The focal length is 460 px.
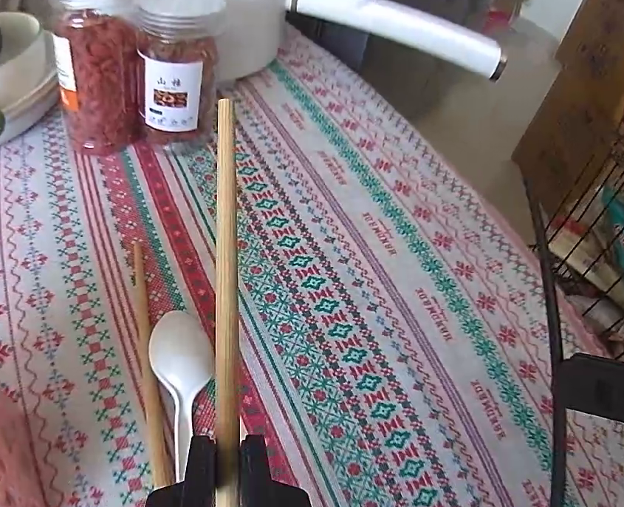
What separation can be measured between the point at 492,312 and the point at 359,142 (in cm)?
18.6

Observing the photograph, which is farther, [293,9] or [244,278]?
[293,9]

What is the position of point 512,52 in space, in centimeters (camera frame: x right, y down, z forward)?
(100.6, -100.5, 191.3)

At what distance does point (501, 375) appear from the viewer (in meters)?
0.272

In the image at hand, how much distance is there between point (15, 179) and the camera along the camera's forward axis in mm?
282

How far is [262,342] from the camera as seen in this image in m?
0.247

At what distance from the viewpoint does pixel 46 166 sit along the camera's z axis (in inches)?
11.64

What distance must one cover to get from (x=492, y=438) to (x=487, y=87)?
4.829ft

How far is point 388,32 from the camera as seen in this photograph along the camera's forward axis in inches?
15.21

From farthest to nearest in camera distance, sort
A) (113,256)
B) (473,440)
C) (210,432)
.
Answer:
1. (113,256)
2. (473,440)
3. (210,432)

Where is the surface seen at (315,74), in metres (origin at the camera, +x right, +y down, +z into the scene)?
(0.010, -0.192, 0.460)

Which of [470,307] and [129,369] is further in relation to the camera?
[470,307]

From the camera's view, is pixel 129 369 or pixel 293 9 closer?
pixel 129 369

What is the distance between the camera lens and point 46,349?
0.690 ft

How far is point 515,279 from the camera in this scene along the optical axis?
0.330m

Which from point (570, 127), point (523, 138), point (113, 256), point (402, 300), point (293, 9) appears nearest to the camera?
point (113, 256)

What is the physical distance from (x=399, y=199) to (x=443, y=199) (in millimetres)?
44

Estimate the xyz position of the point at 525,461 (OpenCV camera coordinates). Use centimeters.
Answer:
(13.6, 11.7, 23.4)

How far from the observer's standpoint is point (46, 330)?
217mm

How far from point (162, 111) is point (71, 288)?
141 mm

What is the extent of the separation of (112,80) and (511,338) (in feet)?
1.064

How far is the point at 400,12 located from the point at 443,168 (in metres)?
0.150

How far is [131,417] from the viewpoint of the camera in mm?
201
